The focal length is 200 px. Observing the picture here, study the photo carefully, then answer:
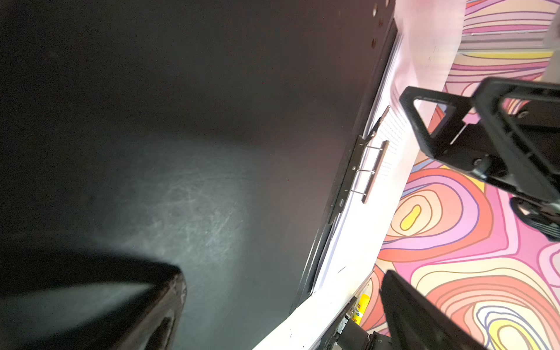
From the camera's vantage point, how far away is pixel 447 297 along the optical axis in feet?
1.965

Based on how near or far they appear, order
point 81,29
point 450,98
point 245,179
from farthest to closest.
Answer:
point 450,98
point 245,179
point 81,29

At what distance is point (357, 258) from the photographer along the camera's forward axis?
417 millimetres

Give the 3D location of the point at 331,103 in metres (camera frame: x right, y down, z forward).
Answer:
(0.038, -0.050, 0.145)

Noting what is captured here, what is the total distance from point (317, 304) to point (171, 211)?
0.983 ft

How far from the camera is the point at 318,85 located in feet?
0.413

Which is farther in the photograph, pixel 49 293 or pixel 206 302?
pixel 206 302

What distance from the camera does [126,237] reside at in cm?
7.3

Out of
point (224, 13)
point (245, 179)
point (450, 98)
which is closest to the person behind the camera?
point (224, 13)

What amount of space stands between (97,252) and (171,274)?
3.3 centimetres

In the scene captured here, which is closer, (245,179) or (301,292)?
(245,179)

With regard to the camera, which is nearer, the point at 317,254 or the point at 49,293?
the point at 49,293

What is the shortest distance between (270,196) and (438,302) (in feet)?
2.561

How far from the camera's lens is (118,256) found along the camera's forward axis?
0.073 m

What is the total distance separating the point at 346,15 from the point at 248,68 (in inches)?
3.36

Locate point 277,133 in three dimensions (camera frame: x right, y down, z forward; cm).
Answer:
(-0.1, -2.2, 11.3)

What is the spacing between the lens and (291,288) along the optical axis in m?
0.206

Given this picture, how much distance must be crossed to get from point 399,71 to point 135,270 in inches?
11.89

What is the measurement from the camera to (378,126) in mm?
229

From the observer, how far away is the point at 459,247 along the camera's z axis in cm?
58.5

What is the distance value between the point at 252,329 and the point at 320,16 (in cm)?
22.1

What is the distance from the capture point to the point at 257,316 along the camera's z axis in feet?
0.560

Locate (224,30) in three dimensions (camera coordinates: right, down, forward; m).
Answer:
(-0.021, -0.051, 0.073)
